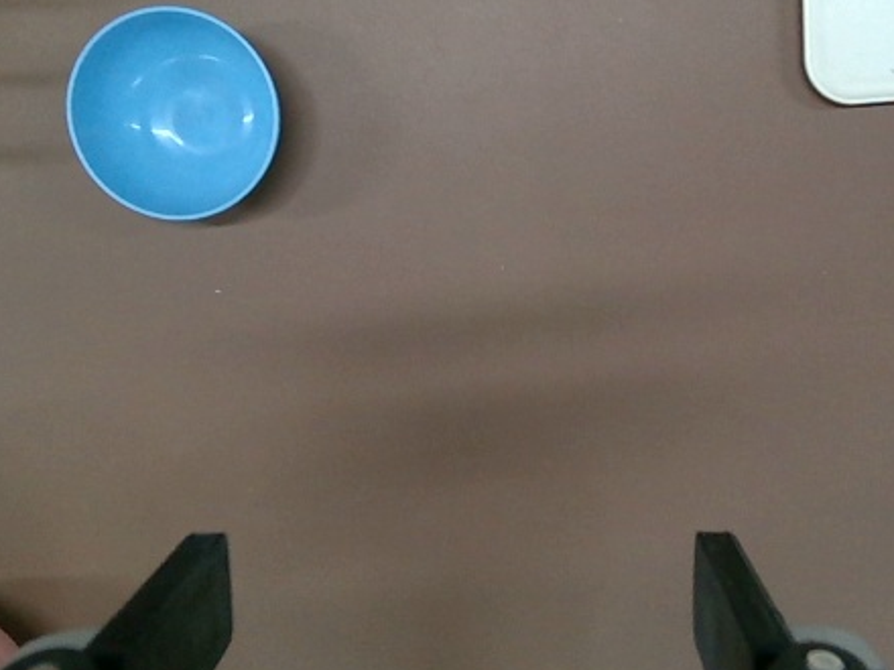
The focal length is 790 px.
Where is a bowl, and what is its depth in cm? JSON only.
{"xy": [171, 102], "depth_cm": 53.3}
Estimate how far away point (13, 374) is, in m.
0.566
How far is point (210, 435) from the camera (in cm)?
57.3
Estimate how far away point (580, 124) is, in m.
0.549
